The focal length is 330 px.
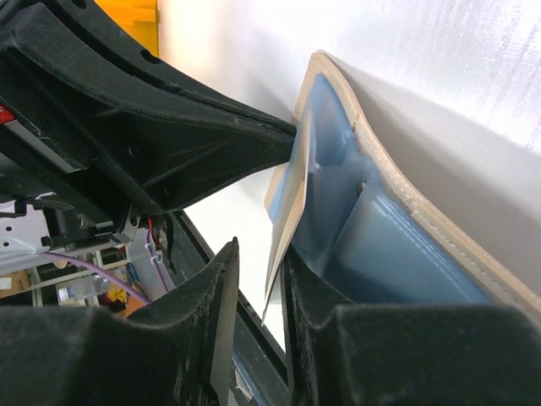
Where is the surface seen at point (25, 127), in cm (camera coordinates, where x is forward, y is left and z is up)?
(11.8, 8.9, 2.8)

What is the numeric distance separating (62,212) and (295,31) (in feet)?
1.314

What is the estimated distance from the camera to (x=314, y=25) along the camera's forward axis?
15.4 cm

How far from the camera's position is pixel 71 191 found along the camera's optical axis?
5.63 inches

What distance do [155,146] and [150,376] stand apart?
11.9 centimetres

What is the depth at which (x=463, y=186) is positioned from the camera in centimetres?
11.1

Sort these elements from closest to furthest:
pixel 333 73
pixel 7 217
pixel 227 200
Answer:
pixel 333 73
pixel 227 200
pixel 7 217

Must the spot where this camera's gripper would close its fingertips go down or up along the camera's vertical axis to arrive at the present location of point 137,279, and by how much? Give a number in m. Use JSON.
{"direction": "down", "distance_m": 0.163}

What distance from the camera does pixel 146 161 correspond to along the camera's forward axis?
156mm

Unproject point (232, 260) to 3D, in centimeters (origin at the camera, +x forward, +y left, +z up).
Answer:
(12.5, 1.5, -2.1)

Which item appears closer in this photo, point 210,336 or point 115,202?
point 210,336

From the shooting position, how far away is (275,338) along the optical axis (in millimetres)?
263

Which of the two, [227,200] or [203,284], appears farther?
[227,200]

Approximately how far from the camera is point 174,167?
159mm

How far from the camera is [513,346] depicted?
0.103 feet

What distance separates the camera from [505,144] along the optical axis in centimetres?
9.8

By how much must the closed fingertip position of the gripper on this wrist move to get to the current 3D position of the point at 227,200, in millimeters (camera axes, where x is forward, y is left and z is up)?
(130, 32, 23)

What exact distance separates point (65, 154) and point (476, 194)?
0.150m

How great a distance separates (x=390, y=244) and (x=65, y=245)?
46.0cm

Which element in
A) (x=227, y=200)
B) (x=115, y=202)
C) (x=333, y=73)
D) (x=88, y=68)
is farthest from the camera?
(x=227, y=200)

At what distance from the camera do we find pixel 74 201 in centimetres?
14.9

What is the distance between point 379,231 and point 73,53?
0.396ft

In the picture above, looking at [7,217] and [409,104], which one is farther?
[7,217]

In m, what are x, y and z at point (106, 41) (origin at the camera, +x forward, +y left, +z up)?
(0.132, 0.067, 0.065)

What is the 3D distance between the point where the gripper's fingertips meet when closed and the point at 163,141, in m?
0.065

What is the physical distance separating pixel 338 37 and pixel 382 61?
0.027m

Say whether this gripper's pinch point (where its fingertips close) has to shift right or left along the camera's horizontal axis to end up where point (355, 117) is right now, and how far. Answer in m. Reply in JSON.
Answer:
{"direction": "right", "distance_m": 0.037}
